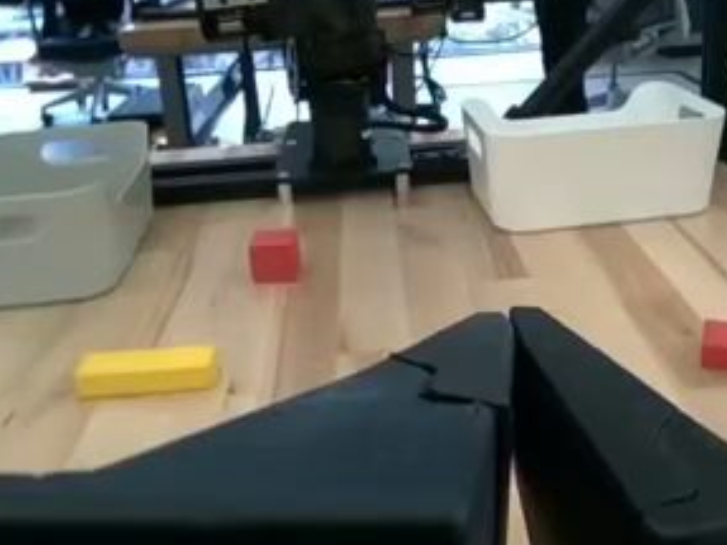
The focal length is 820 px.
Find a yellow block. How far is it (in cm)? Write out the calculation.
Location: (117, 373)
Endpoints: (74, 377), (218, 366)
Size in the image = sqrt((218 - 74)^2 + (377 - 366)^2) = 144 px
True size: about 7.9 cm
Depth = focal length * true size / size in the image = 820 * 7.9 / 144 = 45.0 cm
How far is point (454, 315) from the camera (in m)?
0.520
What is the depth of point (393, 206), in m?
0.711
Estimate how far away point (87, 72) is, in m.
3.446
